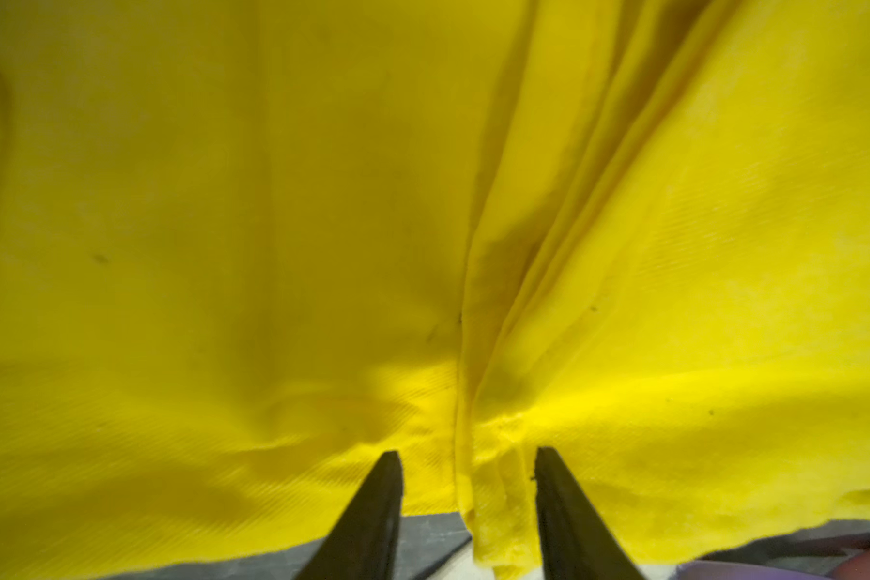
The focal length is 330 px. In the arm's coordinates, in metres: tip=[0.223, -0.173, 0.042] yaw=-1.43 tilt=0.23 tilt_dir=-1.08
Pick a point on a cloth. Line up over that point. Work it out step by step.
Cloth: pixel (464, 232)
Where the gripper would land: (444, 405)
Gap right in the image ≈ 0.007 m
Gap up in the image ≈ 0.060 m
Image right, in the arm's axes = (cos(yaw), sin(yaw)) = (cos(-1.43), sin(-1.43)) = (0.140, -0.990)
Image up, in the arm's axes = (-sin(yaw), cos(yaw)) = (0.990, 0.140)
Move = gap right · image right + gap up · image up = 0.007 · (0.140, -0.990) + 0.060 · (0.990, 0.140) = (0.060, 0.001) m
Target = tip + move = (0.223, -0.173) + (0.060, 0.001) = (0.283, -0.172) m
Length of the move = √(0.060² + 0.001²) = 0.060 m
Lined up before moving (within 0.02 m)? 0.060 ≥ 0.02, so no
